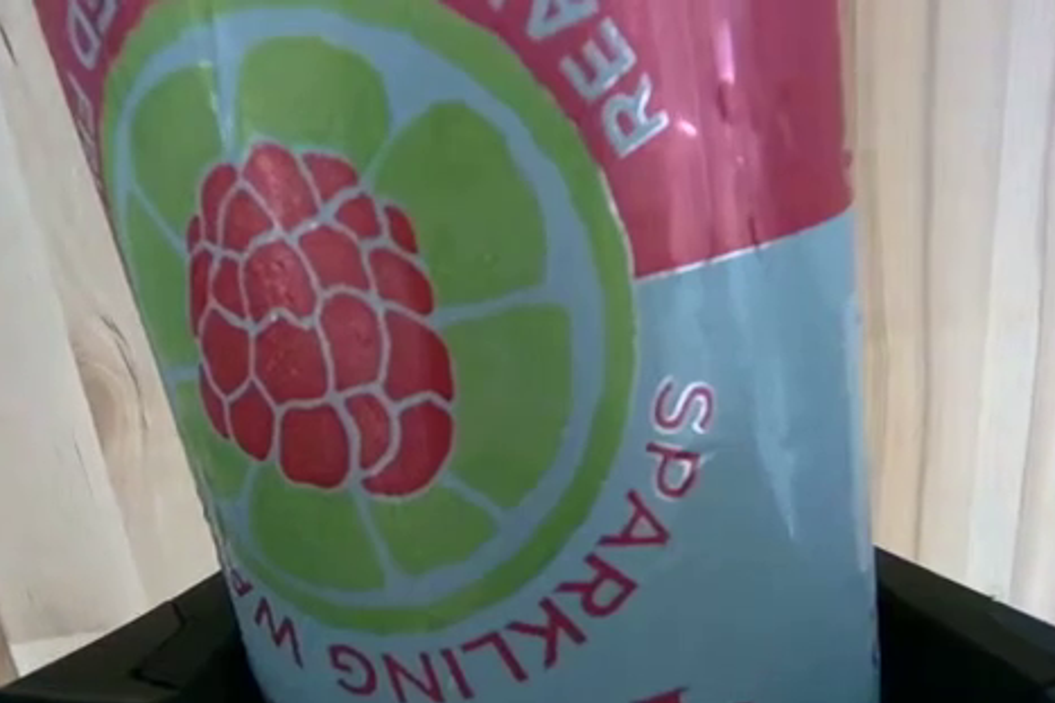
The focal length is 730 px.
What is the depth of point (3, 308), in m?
0.204
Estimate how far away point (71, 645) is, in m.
0.234
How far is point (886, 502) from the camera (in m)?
0.255
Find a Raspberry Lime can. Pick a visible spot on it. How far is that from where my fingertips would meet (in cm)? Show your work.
Where the fingertips would meet: at (566, 533), depth ≈ 10.9 cm
Raspberry Lime can: at (480, 206), depth ≈ 4.9 cm
Forward = object depth − fingertip depth = 4.9 − 10.9 = -6.0 cm
Right of the fingertips ≈ -1.2 cm
Down from the fingertips ≈ -3.2 cm
Straight-line distance = √(forward² + right² + down²) = √((-6.0)² + (-1.2)² + (-3.2)²) = 6.9 cm
